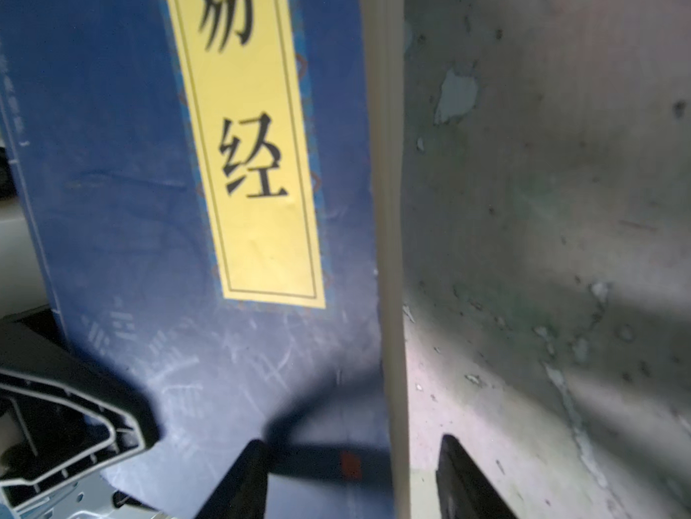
The distance from the camera to the point at column 630, row 302 is 7 cm.
From the lens, the point at column 210, row 242 is about 8 cm away.
The point at column 675, row 321 sits 7 cm from the camera.
As the crow flies, the point at column 300, row 101 to the point at column 229, row 215 is 3 cm.
From where the picture was taken, the point at column 229, row 215 is about 8 cm away.
The photo places the point at column 300, row 101 at a depth of 6 cm.
Going straight from the point at column 630, row 302 to the point at column 176, row 6 covers 11 cm.
The point at column 176, row 6 is at a depth of 7 cm.
